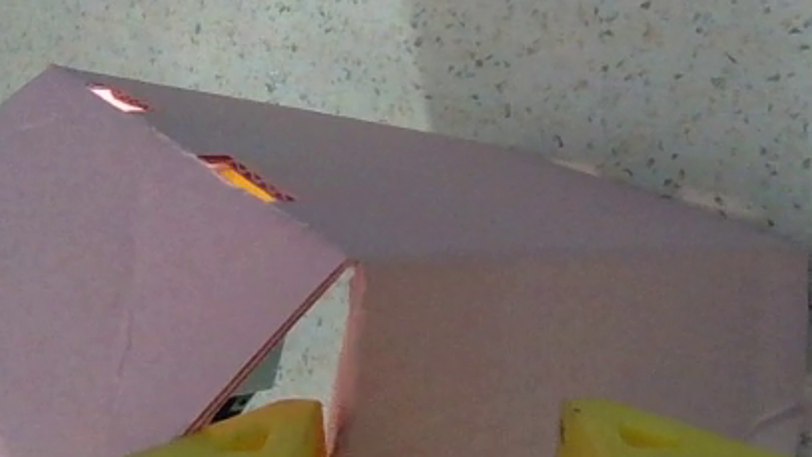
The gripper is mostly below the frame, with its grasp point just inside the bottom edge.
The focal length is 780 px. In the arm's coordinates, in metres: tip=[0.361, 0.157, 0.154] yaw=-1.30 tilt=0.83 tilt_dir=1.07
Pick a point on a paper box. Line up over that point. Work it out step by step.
Paper box: at (565, 294)
Where the gripper would land: (609, 375)
Offset right in the image: about -0.001 m
Offset up in the image: about 0.014 m
Image right, in the arm's axes = (cos(yaw), sin(yaw)) = (cos(-1.30), sin(-1.30)) = (0.267, -0.964)
Image up, in the arm's axes = (-sin(yaw), cos(yaw)) = (0.964, 0.267)
Move = offset right * image right + offset up * image up = -0.001 * (0.267, -0.964) + 0.014 * (0.964, 0.267) = (0.013, 0.005) m
Goal = tip + move = (0.361, 0.157) + (0.013, 0.005) = (0.374, 0.162) m
Distance to move = sqrt(0.013^2 + 0.005^2) = 0.014 m
Lined up to begin with (within 0.02 m)? 0.014 < 0.02, so yes
